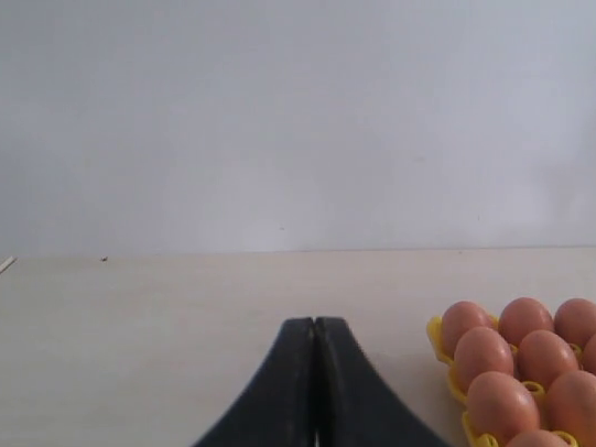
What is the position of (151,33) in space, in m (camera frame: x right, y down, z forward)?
(-0.156, -0.203, 0.582)

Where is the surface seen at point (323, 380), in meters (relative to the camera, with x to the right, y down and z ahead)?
(0.004, 0.027, 0.094)

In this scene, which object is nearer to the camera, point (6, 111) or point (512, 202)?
point (6, 111)

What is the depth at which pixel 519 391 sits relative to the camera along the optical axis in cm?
34.2

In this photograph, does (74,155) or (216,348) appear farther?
(74,155)

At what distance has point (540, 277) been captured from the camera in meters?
0.655

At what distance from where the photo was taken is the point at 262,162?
0.663m

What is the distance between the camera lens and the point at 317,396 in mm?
98

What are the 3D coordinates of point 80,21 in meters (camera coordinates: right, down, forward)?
(-0.226, -0.211, 0.571)

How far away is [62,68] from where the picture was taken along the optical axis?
0.594 m

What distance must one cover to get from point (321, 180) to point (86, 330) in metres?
0.317

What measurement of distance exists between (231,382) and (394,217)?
0.343 meters

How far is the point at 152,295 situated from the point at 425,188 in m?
0.361

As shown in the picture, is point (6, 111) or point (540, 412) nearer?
point (540, 412)

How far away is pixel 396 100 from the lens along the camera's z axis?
642 mm

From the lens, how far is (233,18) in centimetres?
58.1

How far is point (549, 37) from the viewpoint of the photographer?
0.622 metres

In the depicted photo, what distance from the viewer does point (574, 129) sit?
0.677 meters

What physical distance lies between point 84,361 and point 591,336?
416 millimetres

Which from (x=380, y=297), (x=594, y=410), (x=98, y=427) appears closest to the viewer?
(x=594, y=410)

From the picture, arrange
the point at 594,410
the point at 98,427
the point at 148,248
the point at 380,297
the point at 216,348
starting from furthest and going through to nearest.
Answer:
the point at 148,248, the point at 380,297, the point at 216,348, the point at 98,427, the point at 594,410

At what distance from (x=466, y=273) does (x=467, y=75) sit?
0.237 metres

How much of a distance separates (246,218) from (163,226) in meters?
0.104
